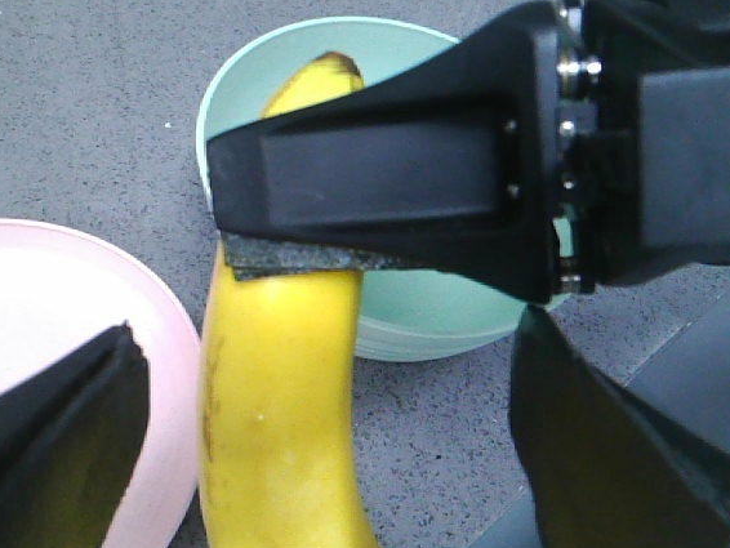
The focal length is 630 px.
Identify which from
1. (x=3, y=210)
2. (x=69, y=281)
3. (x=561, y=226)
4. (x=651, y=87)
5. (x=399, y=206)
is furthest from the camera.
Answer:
(x=3, y=210)

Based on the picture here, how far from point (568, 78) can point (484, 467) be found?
258 mm

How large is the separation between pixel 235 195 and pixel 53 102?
321 millimetres

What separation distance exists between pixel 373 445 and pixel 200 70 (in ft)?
0.918

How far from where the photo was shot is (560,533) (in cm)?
10.2

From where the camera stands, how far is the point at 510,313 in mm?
300

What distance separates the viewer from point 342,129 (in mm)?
122

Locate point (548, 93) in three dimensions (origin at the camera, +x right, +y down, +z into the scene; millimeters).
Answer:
(31, -31, 106)

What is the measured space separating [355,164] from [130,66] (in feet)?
1.170

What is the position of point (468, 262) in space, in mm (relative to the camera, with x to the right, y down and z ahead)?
(19, -2, 119)

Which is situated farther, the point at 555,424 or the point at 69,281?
the point at 69,281

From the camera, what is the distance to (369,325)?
0.246m

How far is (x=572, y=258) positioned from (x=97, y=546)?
0.307 ft

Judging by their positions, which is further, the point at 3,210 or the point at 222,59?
the point at 222,59

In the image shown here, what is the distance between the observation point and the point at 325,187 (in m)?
0.124

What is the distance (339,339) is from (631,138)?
8.2 cm

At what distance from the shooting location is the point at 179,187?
37.5 cm

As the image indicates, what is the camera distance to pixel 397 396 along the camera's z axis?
338 millimetres

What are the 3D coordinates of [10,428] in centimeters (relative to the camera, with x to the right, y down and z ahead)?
(-4.2, 1.8, 7.5)

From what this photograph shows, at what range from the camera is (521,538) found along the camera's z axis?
31.2 cm

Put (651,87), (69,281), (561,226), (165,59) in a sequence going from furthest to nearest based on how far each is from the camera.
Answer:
(165,59) > (69,281) > (561,226) > (651,87)

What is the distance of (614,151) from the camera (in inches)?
3.58

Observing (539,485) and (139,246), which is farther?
(139,246)
